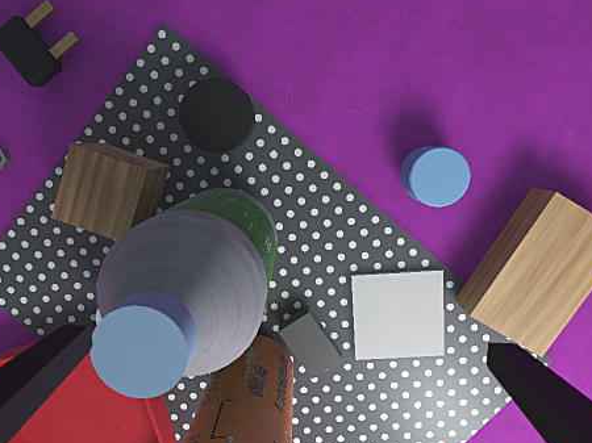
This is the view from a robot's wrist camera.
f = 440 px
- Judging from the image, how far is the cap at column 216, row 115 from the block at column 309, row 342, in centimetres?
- roughly 15.3 cm
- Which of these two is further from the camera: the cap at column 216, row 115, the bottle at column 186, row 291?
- the cap
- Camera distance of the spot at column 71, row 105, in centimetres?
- roughly 27.0 cm
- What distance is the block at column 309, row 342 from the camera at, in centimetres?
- roughly 28.2 cm
